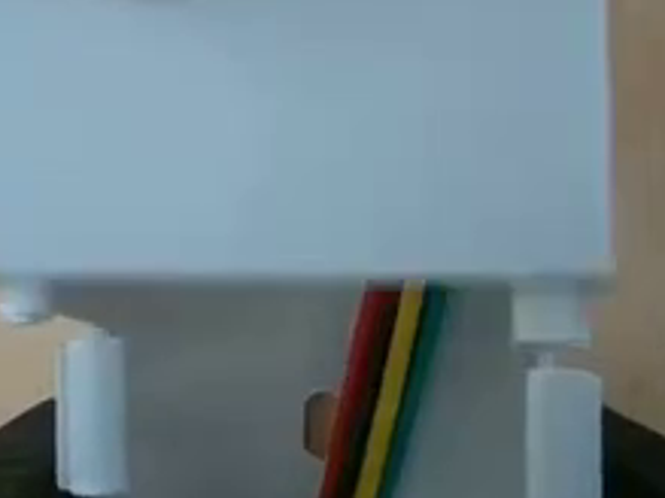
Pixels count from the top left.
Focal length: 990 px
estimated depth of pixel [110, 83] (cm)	7.6
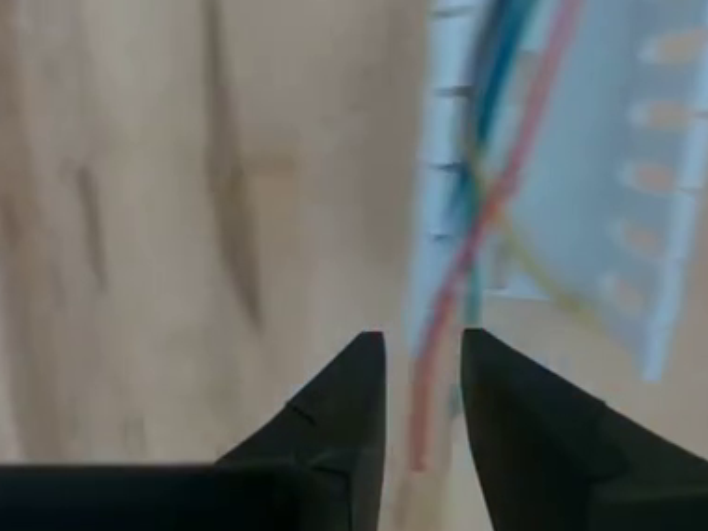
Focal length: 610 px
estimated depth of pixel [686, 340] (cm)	16.9
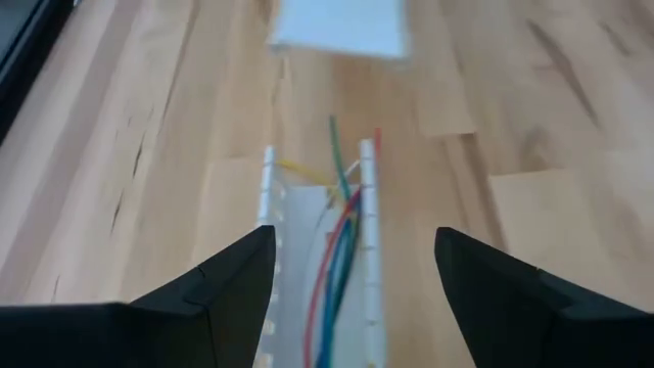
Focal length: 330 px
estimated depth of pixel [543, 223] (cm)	17.2
